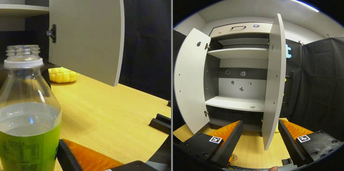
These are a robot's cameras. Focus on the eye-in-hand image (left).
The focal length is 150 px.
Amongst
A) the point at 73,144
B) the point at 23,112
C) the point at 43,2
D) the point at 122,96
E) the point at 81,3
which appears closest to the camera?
the point at 23,112

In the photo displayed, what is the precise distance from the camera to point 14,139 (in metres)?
0.100

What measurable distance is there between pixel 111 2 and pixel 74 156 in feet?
0.945

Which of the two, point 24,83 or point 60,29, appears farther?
point 60,29

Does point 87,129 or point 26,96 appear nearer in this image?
point 26,96

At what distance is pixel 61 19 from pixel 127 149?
407 millimetres

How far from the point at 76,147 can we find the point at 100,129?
0.782 feet

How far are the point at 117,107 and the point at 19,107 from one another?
415 mm

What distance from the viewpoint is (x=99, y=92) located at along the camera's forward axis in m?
0.573

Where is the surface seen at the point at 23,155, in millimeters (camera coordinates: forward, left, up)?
(107, 47, -71)

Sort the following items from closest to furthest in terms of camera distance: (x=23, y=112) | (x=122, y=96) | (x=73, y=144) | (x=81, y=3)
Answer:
(x=23, y=112) < (x=73, y=144) < (x=81, y=3) < (x=122, y=96)

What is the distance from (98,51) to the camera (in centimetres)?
30.8

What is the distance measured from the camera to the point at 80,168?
9.7 centimetres

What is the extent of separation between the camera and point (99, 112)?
44.0cm

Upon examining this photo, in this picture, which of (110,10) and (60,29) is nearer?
(110,10)

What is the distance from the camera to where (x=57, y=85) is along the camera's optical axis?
570 millimetres

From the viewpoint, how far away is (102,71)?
0.314 meters

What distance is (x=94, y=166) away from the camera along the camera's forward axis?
0.333 ft

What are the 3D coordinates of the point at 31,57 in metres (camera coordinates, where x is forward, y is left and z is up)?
(0.106, 0.041, 0.025)

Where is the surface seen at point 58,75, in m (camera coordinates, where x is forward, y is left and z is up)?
(0.556, 0.102, 0.042)

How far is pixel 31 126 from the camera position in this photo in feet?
0.341

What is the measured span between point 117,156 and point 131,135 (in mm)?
91

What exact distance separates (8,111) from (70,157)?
7.1 centimetres
